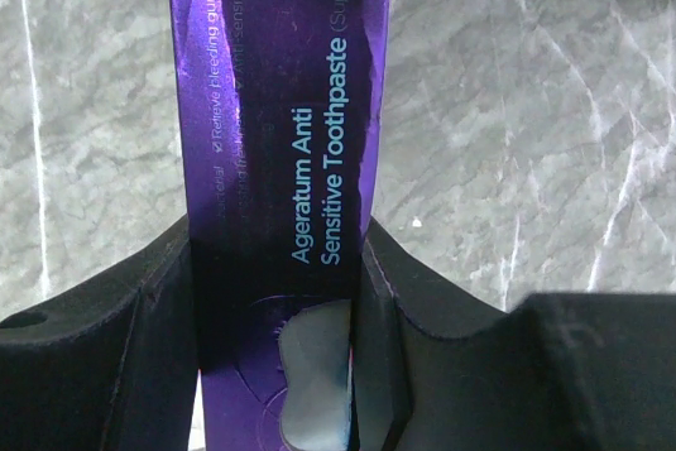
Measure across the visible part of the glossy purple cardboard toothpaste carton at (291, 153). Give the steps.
Real size ≈ 3.6 cm
Opposite edges: (183, 155), (377, 152)
Size in the image = √((377 − 183)² + (155 − 152)²) = 194 px
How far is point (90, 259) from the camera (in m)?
0.266
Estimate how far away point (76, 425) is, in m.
0.060
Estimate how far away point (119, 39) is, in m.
0.257
